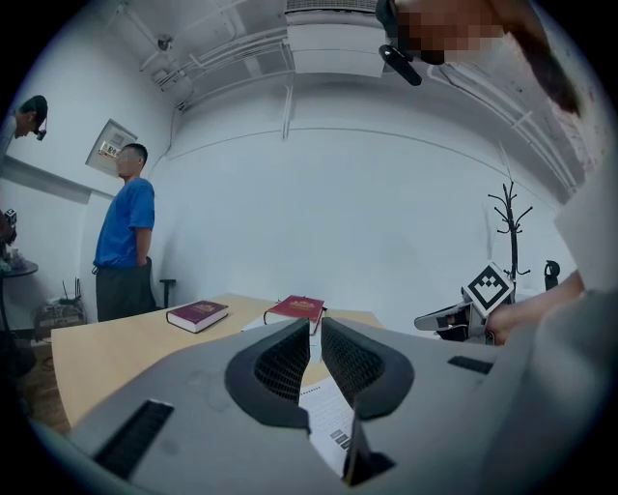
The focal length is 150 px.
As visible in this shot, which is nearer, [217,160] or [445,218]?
[445,218]

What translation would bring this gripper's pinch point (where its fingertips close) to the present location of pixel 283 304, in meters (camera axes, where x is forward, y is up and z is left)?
(0.436, -0.173, 0.119)

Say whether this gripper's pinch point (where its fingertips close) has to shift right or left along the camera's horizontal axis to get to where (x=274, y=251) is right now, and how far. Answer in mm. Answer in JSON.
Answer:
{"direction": "left", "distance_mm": 251}

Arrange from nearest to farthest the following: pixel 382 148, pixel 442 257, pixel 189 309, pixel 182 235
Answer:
pixel 189 309 → pixel 442 257 → pixel 382 148 → pixel 182 235

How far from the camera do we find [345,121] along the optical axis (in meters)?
1.008

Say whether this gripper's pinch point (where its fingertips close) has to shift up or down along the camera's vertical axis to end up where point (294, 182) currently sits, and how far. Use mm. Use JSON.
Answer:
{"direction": "up", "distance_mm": 510}

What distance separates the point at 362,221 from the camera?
905 mm

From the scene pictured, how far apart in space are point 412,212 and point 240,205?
1.237 metres

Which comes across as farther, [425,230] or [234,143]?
[234,143]

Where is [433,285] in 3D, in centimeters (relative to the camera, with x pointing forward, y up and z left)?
(81.5, -27.0, -83.4)

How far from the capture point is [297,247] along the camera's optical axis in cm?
92.8

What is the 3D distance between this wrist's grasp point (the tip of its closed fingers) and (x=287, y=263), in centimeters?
83.3

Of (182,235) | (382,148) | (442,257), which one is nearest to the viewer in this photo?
(442,257)

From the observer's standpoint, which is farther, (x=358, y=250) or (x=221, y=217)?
(x=221, y=217)

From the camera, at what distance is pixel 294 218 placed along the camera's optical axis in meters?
0.951

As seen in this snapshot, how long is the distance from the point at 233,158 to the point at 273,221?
0.753 meters

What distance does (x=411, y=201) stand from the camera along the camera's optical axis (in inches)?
34.92

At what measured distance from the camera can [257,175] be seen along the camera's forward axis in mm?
1020

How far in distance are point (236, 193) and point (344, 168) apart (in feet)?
2.738

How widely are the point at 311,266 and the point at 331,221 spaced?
313 millimetres

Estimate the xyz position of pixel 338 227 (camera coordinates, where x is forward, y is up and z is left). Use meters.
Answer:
(0.916, 0.121, -0.171)

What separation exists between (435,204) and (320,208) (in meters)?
0.861

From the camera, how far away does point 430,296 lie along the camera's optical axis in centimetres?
81.0

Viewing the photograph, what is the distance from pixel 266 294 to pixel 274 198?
2.163ft

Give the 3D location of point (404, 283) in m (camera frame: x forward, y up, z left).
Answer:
(0.839, -0.242, -0.599)

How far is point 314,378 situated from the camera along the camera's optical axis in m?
0.283

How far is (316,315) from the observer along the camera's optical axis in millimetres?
457
